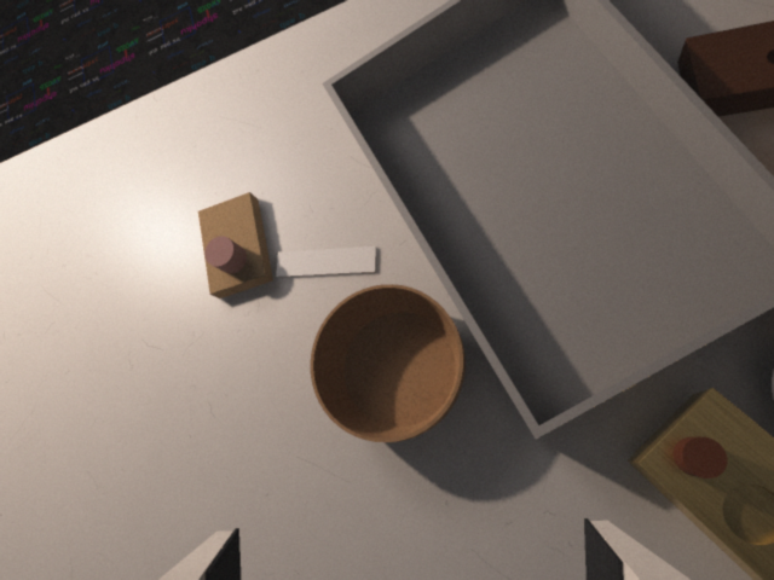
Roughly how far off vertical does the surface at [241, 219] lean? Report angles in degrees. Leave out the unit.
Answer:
90
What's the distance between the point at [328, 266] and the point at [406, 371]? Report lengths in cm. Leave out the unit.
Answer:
11
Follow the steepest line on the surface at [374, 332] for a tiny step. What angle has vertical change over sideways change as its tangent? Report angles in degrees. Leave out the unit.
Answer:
0
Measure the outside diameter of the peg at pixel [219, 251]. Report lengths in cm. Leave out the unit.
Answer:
3
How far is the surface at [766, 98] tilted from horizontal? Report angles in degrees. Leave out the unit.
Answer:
90
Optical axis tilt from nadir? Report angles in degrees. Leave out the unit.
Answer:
21
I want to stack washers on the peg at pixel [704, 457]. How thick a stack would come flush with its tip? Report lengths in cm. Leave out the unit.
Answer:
2
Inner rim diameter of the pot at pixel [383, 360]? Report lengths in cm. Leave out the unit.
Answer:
11
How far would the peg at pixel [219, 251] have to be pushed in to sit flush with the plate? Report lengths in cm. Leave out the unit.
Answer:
2
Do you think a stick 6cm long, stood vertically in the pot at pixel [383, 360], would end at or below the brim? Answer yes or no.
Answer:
no
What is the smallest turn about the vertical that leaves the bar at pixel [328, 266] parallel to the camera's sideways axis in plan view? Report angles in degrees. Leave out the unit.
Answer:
2
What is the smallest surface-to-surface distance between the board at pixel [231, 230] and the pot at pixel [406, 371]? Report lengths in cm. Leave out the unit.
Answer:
8
